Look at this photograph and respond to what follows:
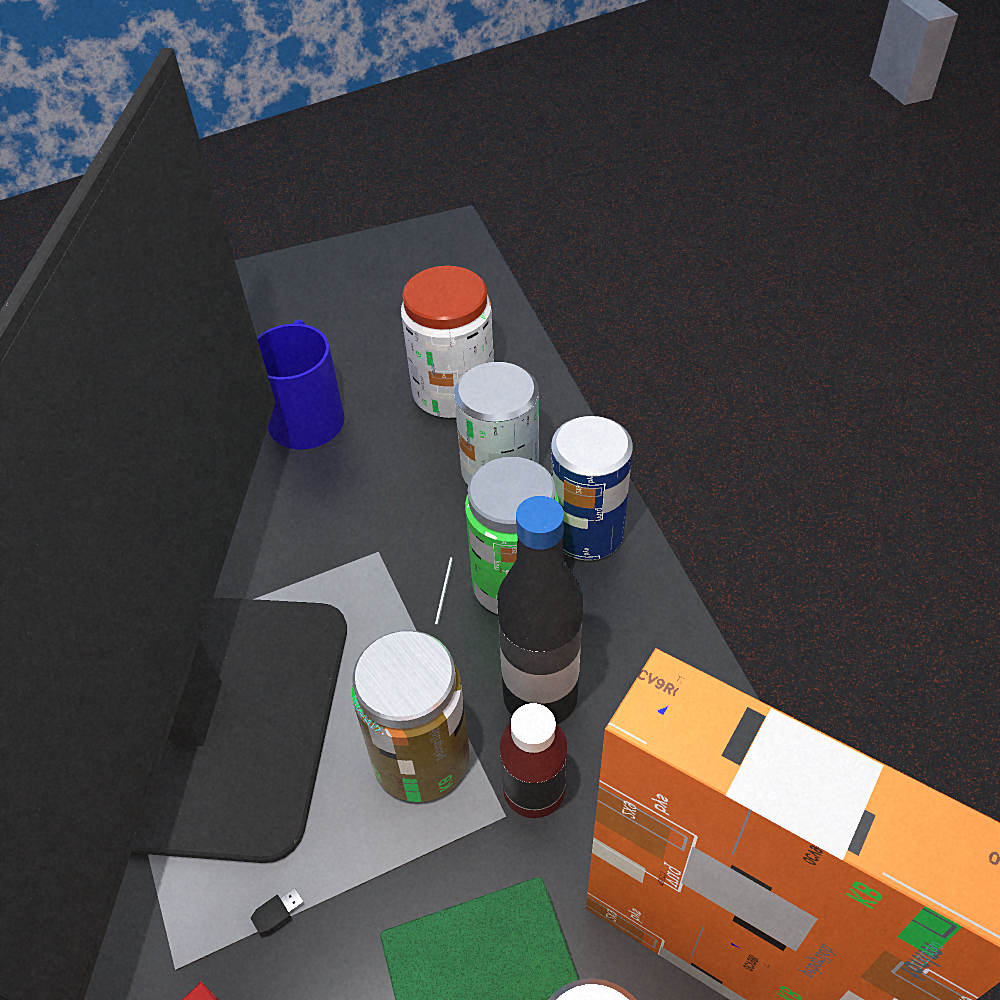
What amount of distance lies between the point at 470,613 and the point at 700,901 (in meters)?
0.34

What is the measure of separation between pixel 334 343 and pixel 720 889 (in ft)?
2.38

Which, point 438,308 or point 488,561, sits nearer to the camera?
point 488,561

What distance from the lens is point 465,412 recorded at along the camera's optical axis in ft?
2.83

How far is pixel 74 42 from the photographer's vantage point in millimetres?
2764

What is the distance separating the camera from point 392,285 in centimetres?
114.3

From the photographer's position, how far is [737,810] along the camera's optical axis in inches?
18.42

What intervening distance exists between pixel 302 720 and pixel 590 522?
0.28 metres

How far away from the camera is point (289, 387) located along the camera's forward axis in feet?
3.02

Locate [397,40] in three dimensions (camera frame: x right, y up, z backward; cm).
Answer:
(-33.1, 148.6, -324.2)

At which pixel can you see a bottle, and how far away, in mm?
(533,762), 680 mm

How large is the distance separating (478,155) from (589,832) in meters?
2.62

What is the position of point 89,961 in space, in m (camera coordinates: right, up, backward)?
(-0.238, -0.267, -0.581)

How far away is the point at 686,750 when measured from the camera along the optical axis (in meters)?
0.48

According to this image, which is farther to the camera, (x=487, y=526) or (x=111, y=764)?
(x=487, y=526)

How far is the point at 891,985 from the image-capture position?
0.50 metres

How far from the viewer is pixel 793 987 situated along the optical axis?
58.0 centimetres

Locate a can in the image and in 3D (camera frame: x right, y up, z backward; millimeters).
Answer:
[592,484], at (74, 12, -804)

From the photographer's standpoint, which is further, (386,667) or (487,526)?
(487,526)
